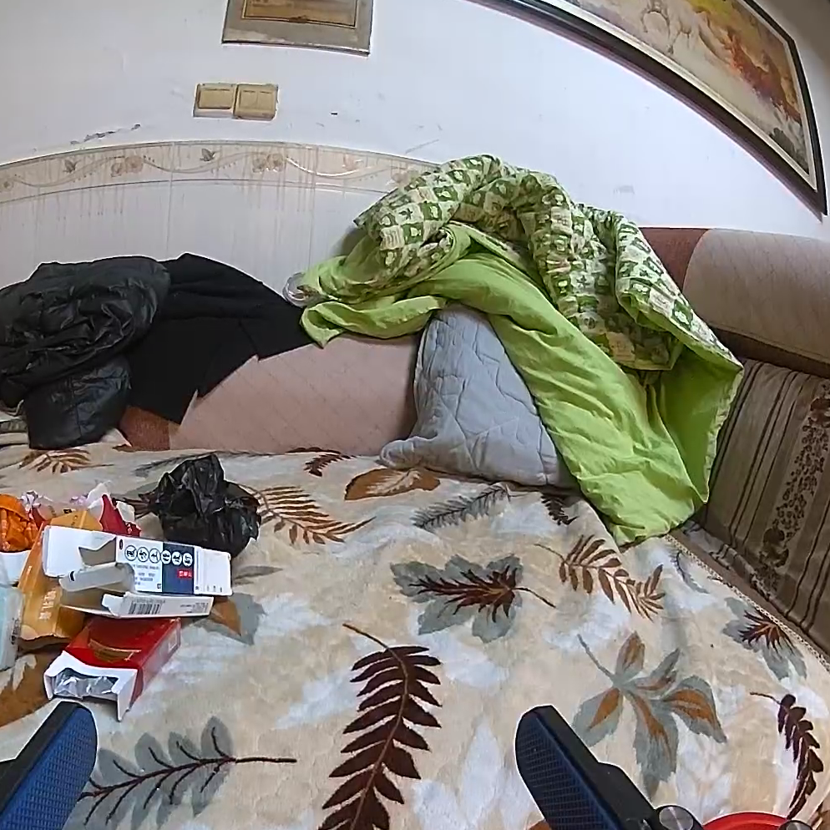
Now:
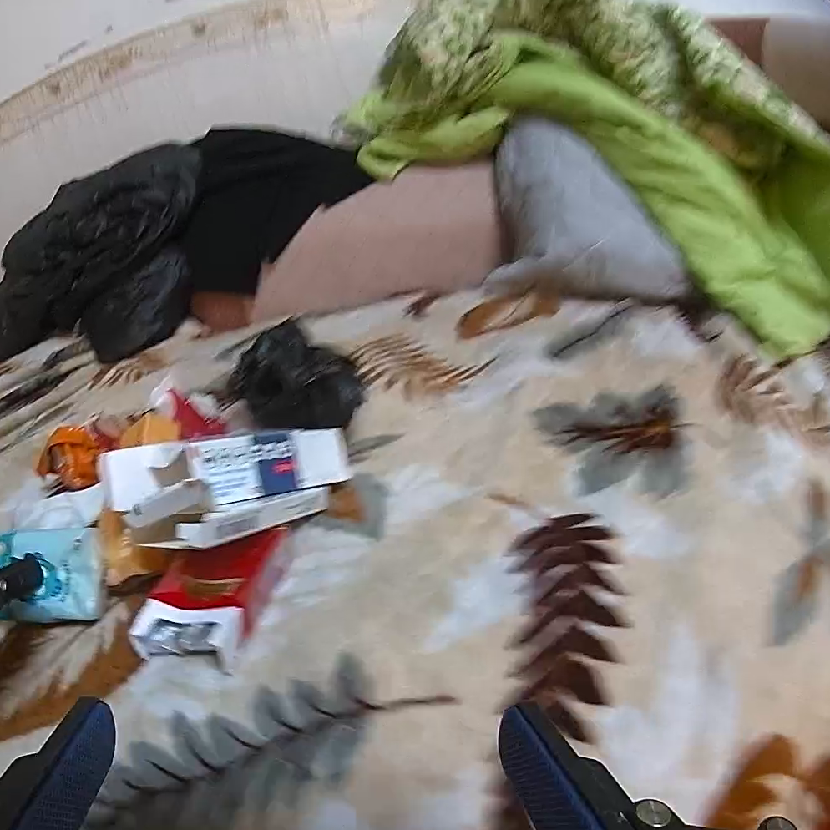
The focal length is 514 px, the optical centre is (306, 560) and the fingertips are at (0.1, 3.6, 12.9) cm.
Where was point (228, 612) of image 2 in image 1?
[129, 672]
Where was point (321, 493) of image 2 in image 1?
[209, 600]
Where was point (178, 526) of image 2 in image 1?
[104, 596]
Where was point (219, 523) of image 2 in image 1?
[133, 601]
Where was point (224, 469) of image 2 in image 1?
[140, 563]
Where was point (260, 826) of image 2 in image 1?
out of view
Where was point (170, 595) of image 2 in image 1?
[81, 651]
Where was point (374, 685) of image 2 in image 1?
[235, 745]
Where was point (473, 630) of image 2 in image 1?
[318, 717]
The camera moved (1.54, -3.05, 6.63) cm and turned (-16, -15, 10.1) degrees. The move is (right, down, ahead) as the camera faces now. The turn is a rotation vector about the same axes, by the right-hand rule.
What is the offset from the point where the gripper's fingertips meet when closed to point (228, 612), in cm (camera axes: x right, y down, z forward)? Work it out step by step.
In image 1: (129, 672)
Lens distortion: too large to triangulate
Estimated depth: about 23.6 cm
Right of the camera = (x - centre x) * depth / focal length = (228 - 306) * 23.6 / 514 = -3.6 cm
Down from the camera = (y - centre y) * depth / focal length = (612 - 560) * 23.6 / 514 = 2.4 cm
Offset = (right, down, depth) - fingertips = (-3.6, 2.4, 23.6) - (0.1, 3.6, 12.9) = (-3.7, -1.2, 10.7) cm
Would the fingertips close on that exact spot? no
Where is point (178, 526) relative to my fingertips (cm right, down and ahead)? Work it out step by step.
In image 1: (104, 596)
Lens distortion: too large to triangulate
Estimated depth: about 23.1 cm
Right of the camera: about -5.9 cm
Down from the camera: about -1.6 cm
Offset = (right, down, depth) - fingertips = (-5.9, -1.6, 23.1) - (0.1, 3.6, 12.9) = (-6.0, -5.2, 10.2) cm
Would the fingertips close on that exact spot? no
